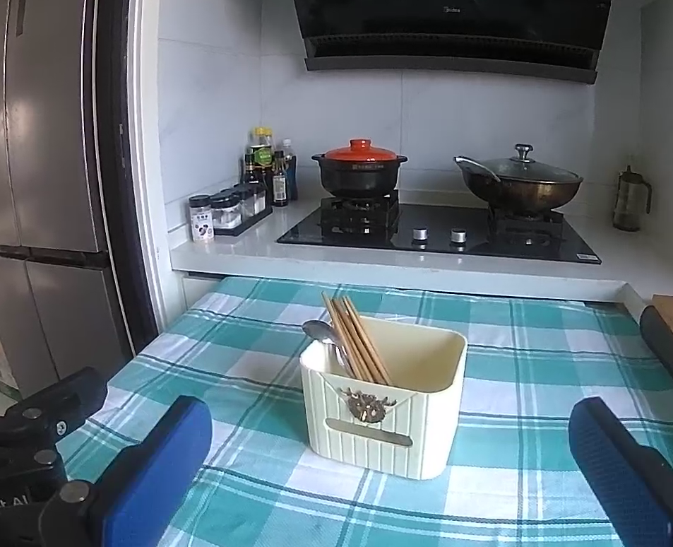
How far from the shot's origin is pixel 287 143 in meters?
1.384

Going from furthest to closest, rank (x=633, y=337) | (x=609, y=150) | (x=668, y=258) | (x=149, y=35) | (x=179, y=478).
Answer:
(x=609, y=150)
(x=668, y=258)
(x=149, y=35)
(x=633, y=337)
(x=179, y=478)

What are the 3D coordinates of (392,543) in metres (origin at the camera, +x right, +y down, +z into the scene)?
(0.047, 0.258, 0.356)

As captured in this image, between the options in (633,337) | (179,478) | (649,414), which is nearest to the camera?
(179,478)

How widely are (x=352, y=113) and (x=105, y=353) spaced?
106.1 cm

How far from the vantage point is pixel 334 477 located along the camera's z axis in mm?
442

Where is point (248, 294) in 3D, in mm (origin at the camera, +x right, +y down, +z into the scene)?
(-183, 43, 887)

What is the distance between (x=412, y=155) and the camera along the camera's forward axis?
134.0 cm

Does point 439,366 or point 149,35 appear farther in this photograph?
point 149,35

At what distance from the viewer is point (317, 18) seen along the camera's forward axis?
3.593 feet

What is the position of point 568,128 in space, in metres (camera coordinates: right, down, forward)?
(0.717, -0.458, 1.169)

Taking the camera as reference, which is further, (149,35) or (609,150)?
(609,150)

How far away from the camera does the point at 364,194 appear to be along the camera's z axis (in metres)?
1.102

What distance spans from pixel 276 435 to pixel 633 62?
142.5cm

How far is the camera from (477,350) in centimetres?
66.3

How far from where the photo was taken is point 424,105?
1.276 meters

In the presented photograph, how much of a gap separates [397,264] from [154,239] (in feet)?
1.810

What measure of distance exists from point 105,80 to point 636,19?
1520mm

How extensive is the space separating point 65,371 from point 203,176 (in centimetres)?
82.7

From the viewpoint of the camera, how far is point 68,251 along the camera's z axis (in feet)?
3.408

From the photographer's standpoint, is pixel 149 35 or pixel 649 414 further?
pixel 149 35

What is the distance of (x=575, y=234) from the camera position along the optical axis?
40.03 inches

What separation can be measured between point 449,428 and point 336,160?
79.5cm
